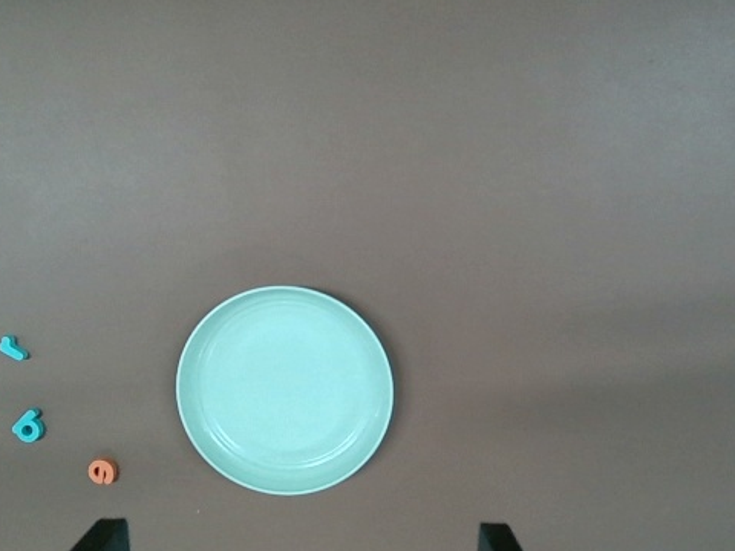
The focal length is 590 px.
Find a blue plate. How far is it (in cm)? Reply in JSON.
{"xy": [285, 375], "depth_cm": 55.9}
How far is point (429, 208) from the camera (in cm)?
52.8
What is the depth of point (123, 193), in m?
0.54
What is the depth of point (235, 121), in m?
0.52
